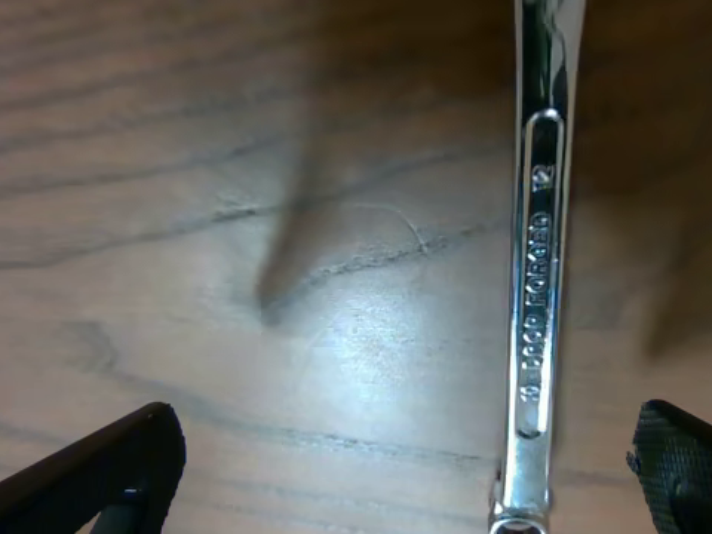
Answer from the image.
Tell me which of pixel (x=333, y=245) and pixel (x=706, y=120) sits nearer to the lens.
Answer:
It's pixel (x=706, y=120).
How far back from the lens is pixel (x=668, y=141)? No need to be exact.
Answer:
82 mm or so.
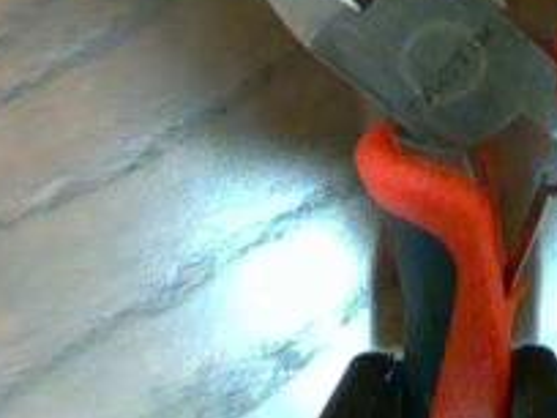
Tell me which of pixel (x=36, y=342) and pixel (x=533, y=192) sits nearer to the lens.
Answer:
It's pixel (x=533, y=192).
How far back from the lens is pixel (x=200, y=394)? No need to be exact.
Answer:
113 mm or so.
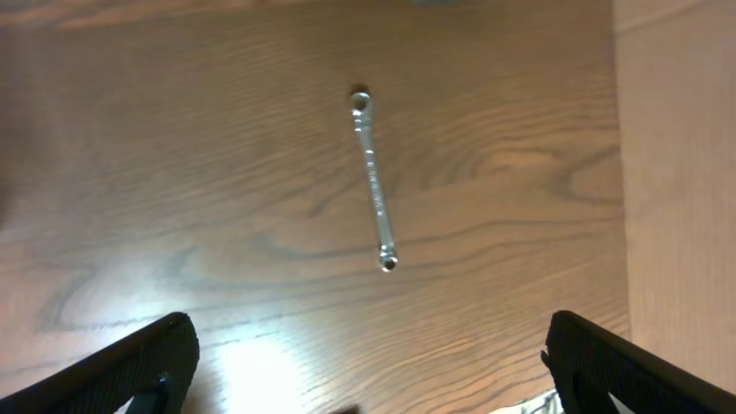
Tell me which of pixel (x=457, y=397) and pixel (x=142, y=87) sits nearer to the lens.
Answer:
It's pixel (x=142, y=87).
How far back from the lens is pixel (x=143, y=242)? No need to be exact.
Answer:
303 mm or so.
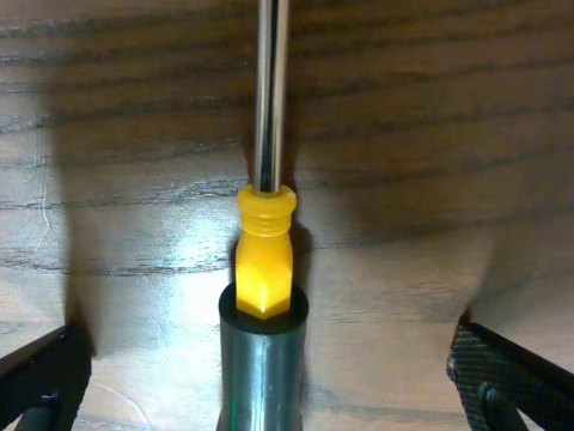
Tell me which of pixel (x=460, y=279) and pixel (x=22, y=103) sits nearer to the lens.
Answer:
It's pixel (x=22, y=103).
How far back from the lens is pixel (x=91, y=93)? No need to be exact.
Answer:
66 mm or so.
